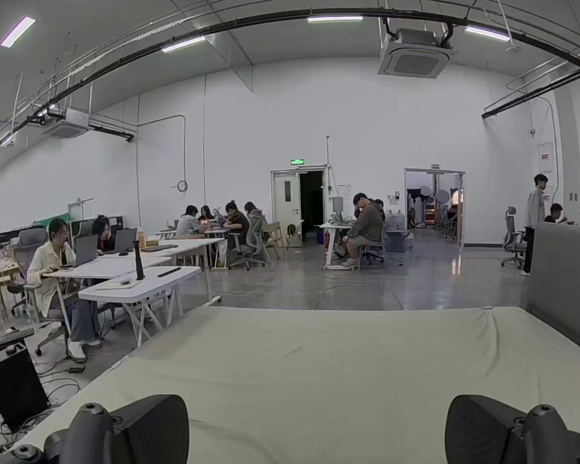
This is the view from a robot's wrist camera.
Estimate the real-world distance between the spot at x=364, y=286 and the spot at x=172, y=391. In m, please.
Answer: 3.23 m
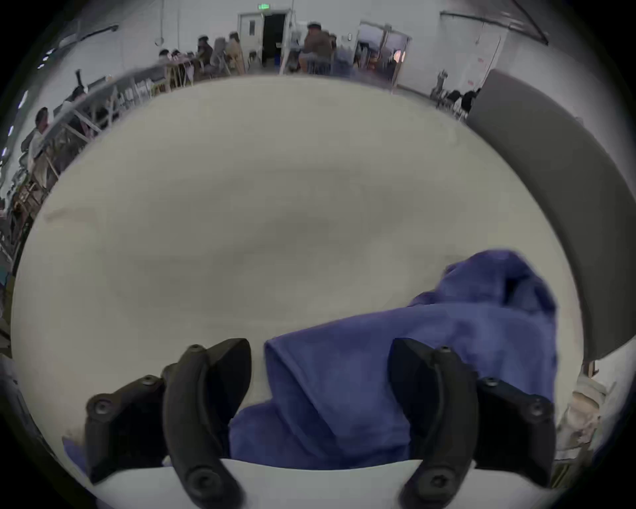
Estimate the real-world distance between the spot at x=180, y=148 and the spot at x=176, y=139. In m, please.
Answer: 0.05 m
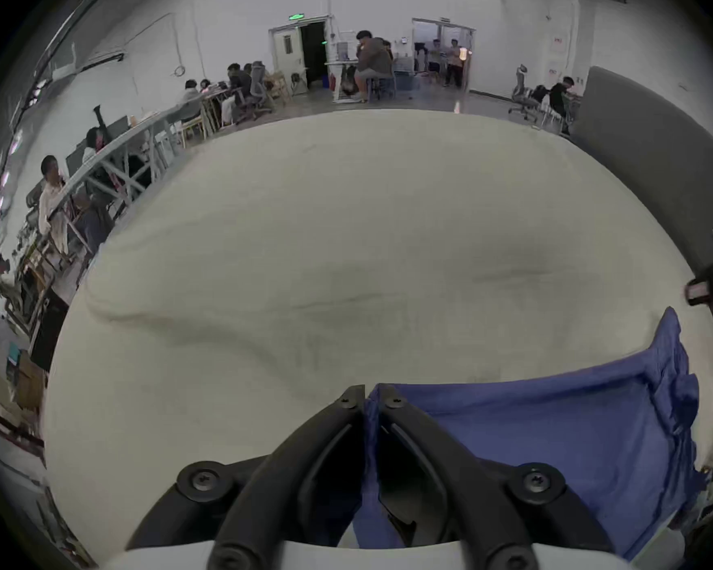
Estimate the real-world distance between the spot at x=550, y=152 and the spot at x=347, y=251. In m, please.
Answer: 0.86 m
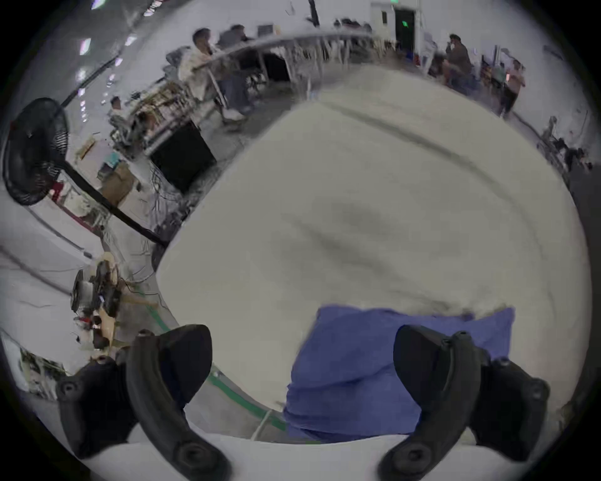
Estimate the real-world distance between the spot at x=266, y=170 and the spot at x=365, y=333. In m, please.
Answer: 0.34 m
